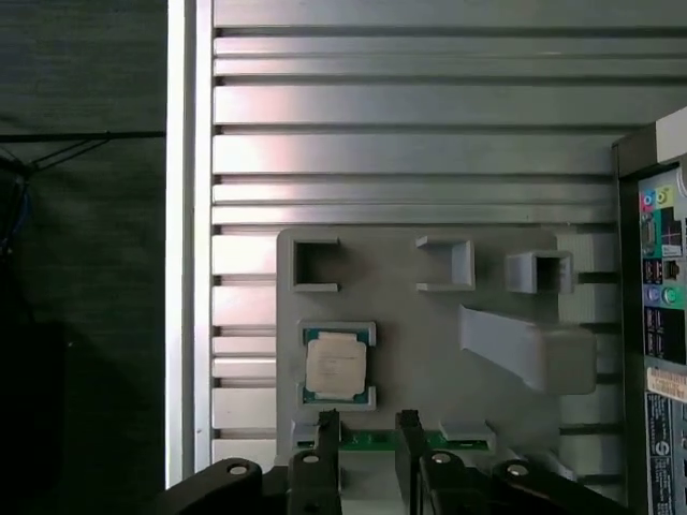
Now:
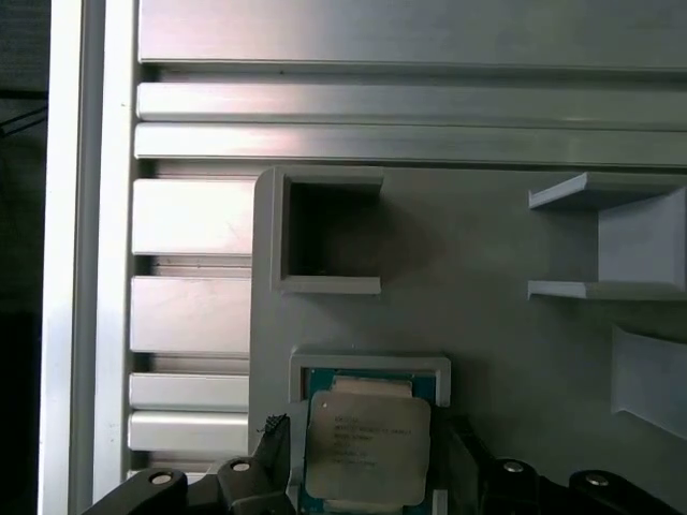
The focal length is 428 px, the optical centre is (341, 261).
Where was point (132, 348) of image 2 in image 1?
[213, 324]
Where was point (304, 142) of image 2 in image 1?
[300, 214]
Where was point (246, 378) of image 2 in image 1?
[274, 337]
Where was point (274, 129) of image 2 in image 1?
[284, 208]
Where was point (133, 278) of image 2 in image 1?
[213, 287]
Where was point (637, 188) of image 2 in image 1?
[450, 240]
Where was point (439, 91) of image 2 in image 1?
[370, 186]
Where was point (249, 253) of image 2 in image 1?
[274, 273]
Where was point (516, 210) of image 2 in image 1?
[410, 248]
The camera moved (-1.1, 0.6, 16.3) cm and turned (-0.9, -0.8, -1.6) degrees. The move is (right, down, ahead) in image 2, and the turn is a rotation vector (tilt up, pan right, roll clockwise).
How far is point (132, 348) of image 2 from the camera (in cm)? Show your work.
In image 1: (213, 324)
Lens distortion: small
Corrected for the turn = (213, 324) rotated by (0.9, 0.8, 1.6) degrees = (218, 313)
Disparity in x = 218 − 132 = 86 px
Pixels from centre = 218 − 341 = -123 px
Depth = (focal length × move right − pixels from centre × move ahead) ÷ disparity = (428 × (-1.1) − (-123) × 16.3) ÷ 86 = (-470.8 − (-2004.9)) ÷ 86 = 1534.1 ÷ 86 = 17.8 cm
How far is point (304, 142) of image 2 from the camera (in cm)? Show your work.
In image 1: (300, 214)
Lens distortion: small
Corrected for the turn = (300, 214) rotated by (0.9, 0.8, 1.6) degrees = (307, 206)
Disparity in y = 206 − 142 = 64 px
Pixels from centre = 206 − 261 = -55 px
Depth = (focal length × move down − pixels from centre × move ahead) ÷ disparity = (428 × 0.6 − (-55) × 16.3) ÷ 64 = (256.8 − (-896.5)) ÷ 64 = 1153.3 ÷ 64 = 18.0 cm
